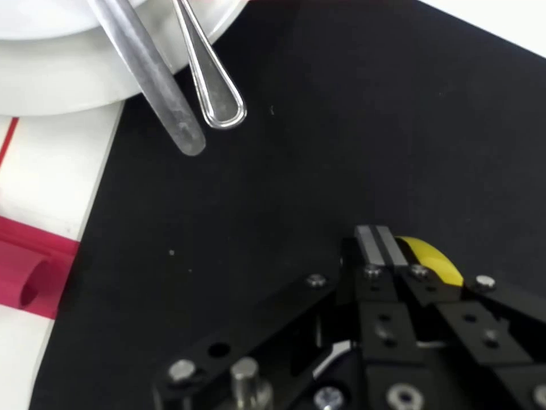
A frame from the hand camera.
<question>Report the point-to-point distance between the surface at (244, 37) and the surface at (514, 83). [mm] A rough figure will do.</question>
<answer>155 mm</answer>
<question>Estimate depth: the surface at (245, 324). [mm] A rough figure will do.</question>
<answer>101 mm</answer>
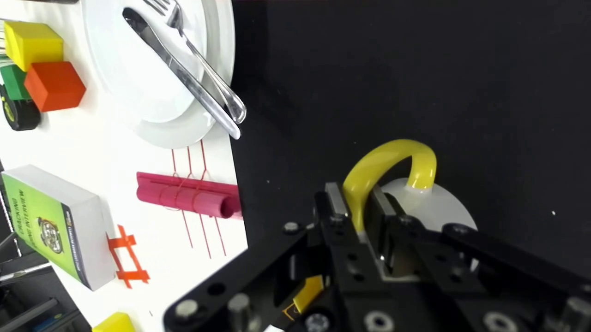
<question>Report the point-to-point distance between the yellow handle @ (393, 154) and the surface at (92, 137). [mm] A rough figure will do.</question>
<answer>483 mm</answer>
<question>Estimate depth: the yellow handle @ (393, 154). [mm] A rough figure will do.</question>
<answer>162 mm</answer>
